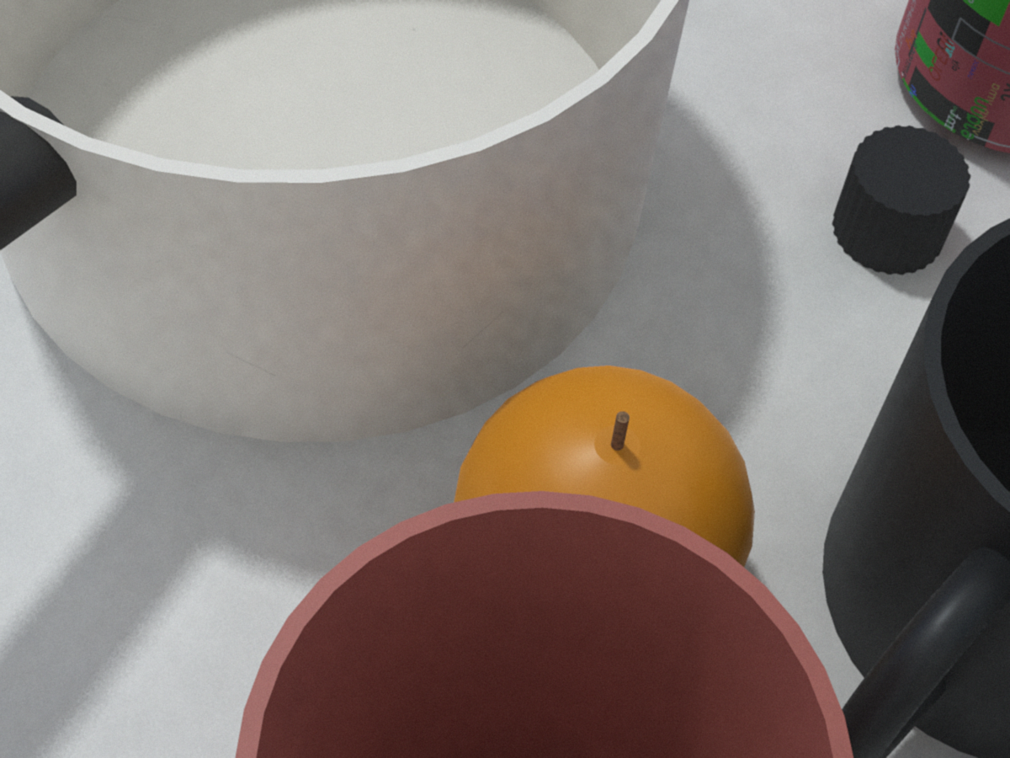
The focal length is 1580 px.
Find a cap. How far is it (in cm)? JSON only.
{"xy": [900, 199], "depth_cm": 37.9}
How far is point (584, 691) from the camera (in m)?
0.290
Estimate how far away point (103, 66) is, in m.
0.418
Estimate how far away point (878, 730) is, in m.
0.269
